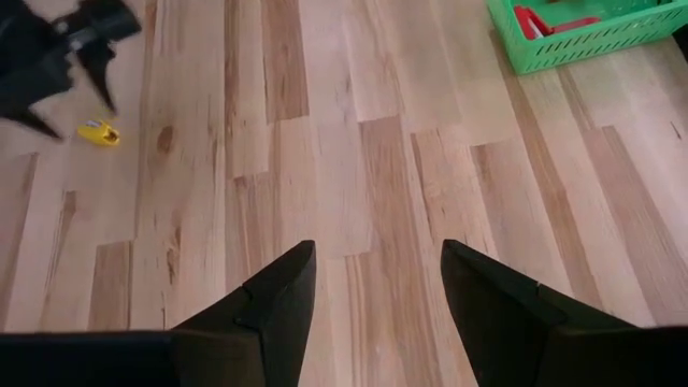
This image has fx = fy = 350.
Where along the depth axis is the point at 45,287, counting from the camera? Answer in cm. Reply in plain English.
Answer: About 32.2 centimetres from the camera.
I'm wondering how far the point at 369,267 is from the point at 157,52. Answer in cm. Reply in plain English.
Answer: ~34.3 centimetres
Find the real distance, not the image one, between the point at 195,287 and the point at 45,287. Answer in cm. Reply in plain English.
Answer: Roughly 15.5 centimetres in a straight line.
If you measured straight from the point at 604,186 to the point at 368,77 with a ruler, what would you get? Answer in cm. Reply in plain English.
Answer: It's about 21.8 centimetres.
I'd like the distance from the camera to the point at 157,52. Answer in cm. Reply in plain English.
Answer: About 39.3 centimetres from the camera.
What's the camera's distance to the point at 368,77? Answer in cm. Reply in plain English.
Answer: It's 33.2 centimetres away.
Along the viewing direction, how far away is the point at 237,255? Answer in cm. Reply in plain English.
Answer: It's 30.0 centimetres away.
